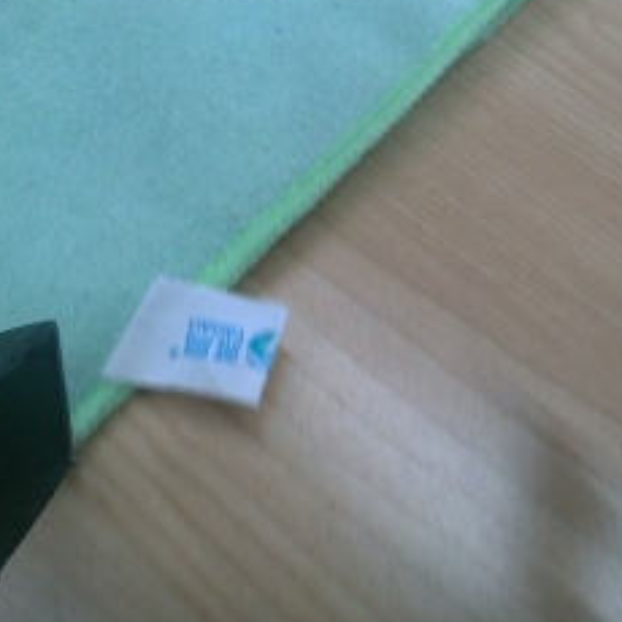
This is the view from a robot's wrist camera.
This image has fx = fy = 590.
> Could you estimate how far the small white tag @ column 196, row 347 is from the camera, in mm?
roughly 114mm
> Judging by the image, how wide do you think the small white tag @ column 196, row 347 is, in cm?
roughly 2.1cm
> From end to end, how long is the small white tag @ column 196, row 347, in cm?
roughly 3.1cm
